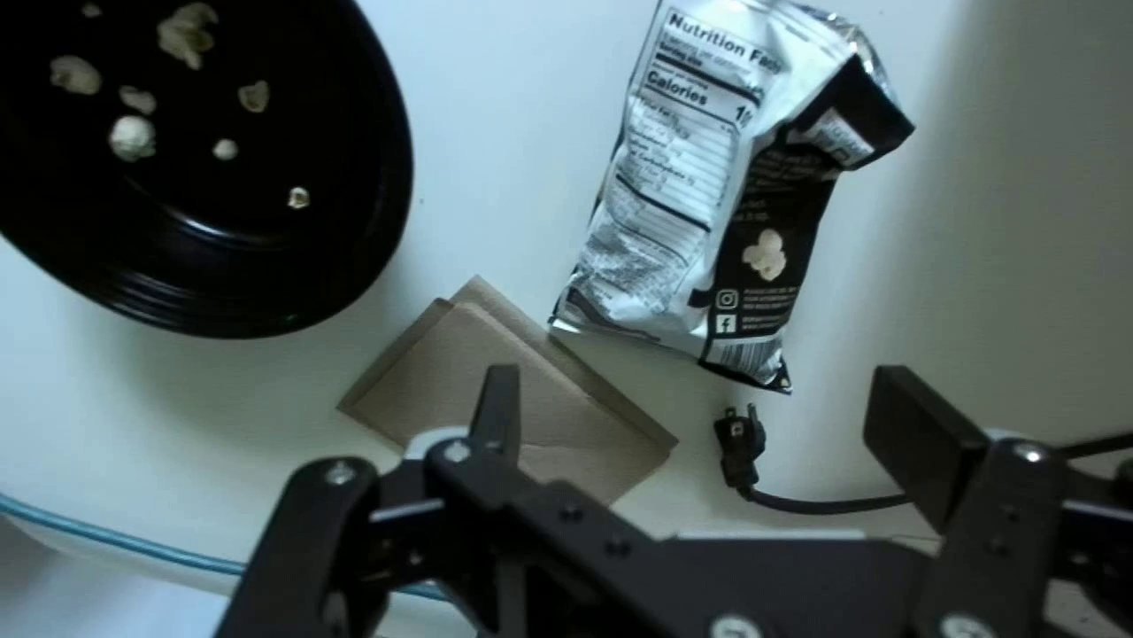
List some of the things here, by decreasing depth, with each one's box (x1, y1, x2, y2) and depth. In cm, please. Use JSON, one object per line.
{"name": "brown paper napkin", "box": [340, 277, 676, 503], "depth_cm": 38.0}
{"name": "black power plug", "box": [713, 403, 767, 488], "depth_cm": 36.4}
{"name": "popcorn piece", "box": [288, 187, 310, 210], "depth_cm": 30.5}
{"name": "black bowl", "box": [0, 0, 412, 338], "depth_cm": 30.5}
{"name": "popcorn piece", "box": [109, 115, 156, 163], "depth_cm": 28.0}
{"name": "popcorn piece", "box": [237, 81, 270, 113], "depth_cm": 28.0}
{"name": "popcorn piece", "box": [119, 85, 157, 115], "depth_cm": 28.0}
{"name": "popcorn piece", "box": [50, 55, 102, 96], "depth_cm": 26.8}
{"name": "popcorn piece", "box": [157, 3, 219, 70], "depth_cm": 26.7}
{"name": "popcorn bag", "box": [551, 0, 913, 393], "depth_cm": 23.4}

